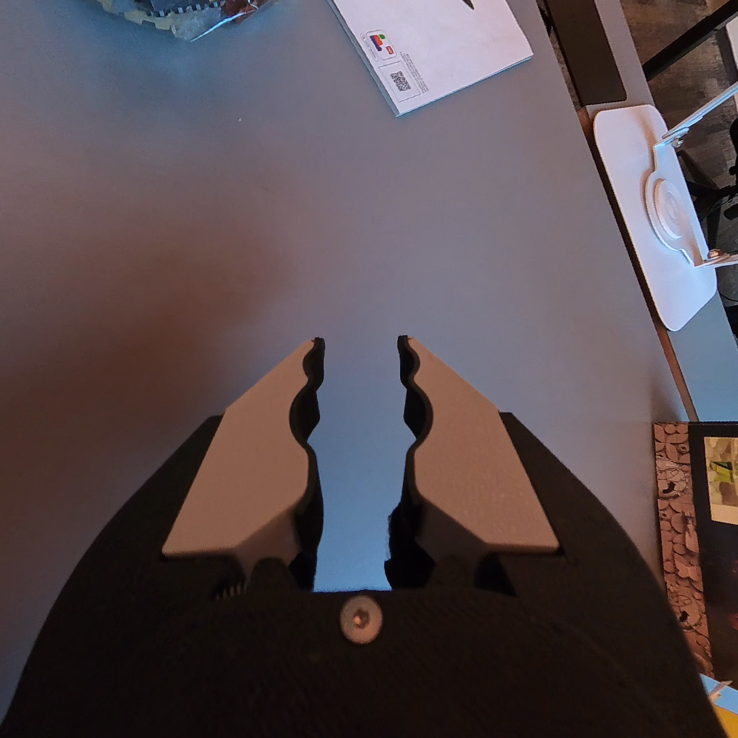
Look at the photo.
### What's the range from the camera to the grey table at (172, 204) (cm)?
About 15.4 centimetres

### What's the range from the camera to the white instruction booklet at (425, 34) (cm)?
About 24.2 centimetres

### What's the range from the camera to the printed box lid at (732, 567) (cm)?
About 26.2 centimetres

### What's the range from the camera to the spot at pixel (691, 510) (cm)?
About 28.7 centimetres

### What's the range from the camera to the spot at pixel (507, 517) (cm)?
About 6.8 centimetres

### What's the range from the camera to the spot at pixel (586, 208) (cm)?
About 31.3 centimetres

